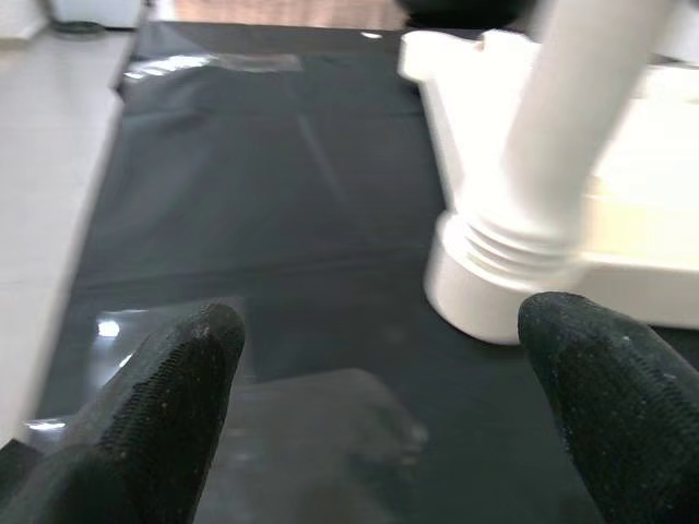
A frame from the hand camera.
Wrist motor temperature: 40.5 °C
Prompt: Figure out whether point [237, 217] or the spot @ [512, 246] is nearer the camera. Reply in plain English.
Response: Closer: the spot @ [512, 246]

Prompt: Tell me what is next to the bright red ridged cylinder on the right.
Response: The ridged cylinder is white, not red, and a broad, pale section is next to it.

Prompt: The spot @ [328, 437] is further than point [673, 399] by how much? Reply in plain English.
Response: The spot @ [328, 437] is farther by 0.101 metres.

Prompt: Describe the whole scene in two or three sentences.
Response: Two dark, textured gripper fingers reach in over a black, slightly wrinkled surface, with something clear and shiny lying between and beside them. On the right is a white object with a thick, ridged cylindrical part next to a broad, pale section. A light floor runs along the left side, and the background is blurry.

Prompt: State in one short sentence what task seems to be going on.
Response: The gripper seems to be reaching, with its fingers open, toward a clear, shiny item on a dark surface, though the exact task isn't certain.

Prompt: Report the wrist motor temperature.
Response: 40.5 °C

